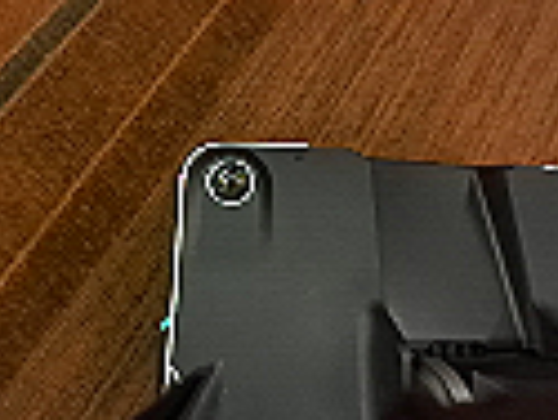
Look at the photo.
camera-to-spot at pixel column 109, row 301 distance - 26.1 in
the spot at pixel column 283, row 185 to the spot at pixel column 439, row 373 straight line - 9.5 in
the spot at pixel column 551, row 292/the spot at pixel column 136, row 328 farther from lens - The spot at pixel column 136, row 328
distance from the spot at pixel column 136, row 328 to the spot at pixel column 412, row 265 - 17.7 in
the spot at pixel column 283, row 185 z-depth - 18.0 in
